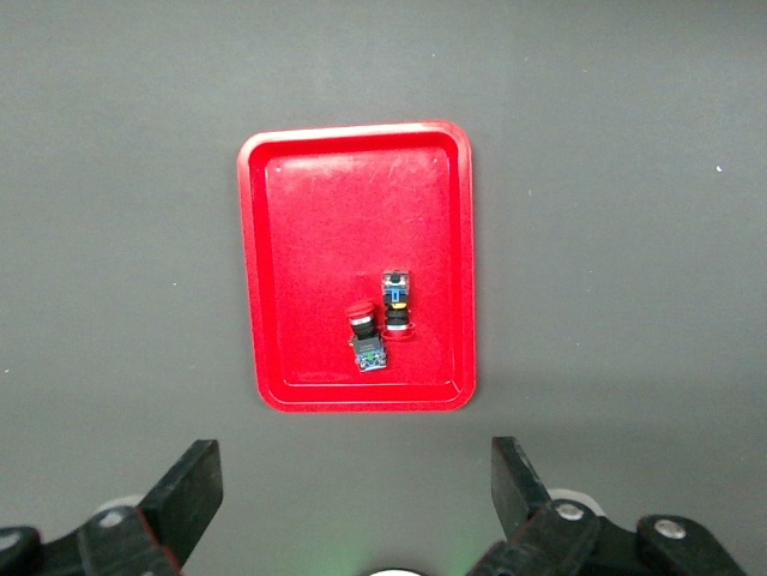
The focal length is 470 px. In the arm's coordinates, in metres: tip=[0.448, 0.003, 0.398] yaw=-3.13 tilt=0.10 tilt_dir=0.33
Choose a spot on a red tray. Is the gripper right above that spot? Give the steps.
Red tray: pixel (344, 204)
Going straight down, the gripper lands at: (410, 306)
Error right in the image ~ -0.079 m
Error up in the image ~ 0.120 m
Image right, in the arm's axes = (cos(yaw), sin(yaw)) = (cos(-3.13), sin(-3.13)) = (-1.000, -0.012)
Image up, in the arm's axes = (-sin(yaw), cos(yaw)) = (0.012, -1.000)
Move = error right * image right + error up * image up = -0.079 * (-1.000, -0.012) + 0.120 * (0.012, -1.000) = (0.080, -0.119) m
New position = tip + move = (0.448, 0.003) + (0.080, -0.119) = (0.528, -0.116) m
Length of the move = sqrt(0.080**2 + (-0.119)**2) = 0.143 m
Lined up (within 0.02 m)? 0.143 >= 0.02, so no
